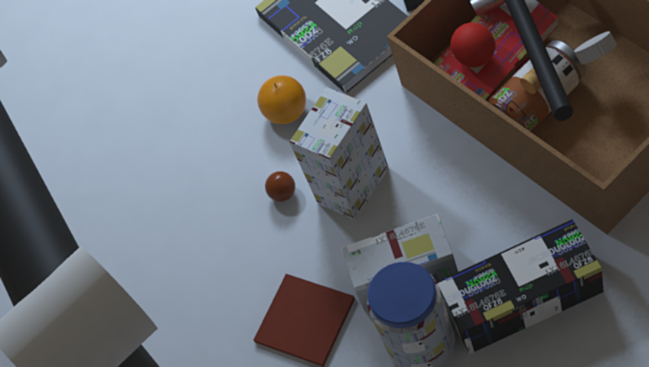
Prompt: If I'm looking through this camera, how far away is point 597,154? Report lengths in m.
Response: 1.74

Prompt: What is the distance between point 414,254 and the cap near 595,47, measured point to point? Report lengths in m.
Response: 0.37

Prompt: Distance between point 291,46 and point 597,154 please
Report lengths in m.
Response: 0.49

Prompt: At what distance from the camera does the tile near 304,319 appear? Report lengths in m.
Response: 1.71

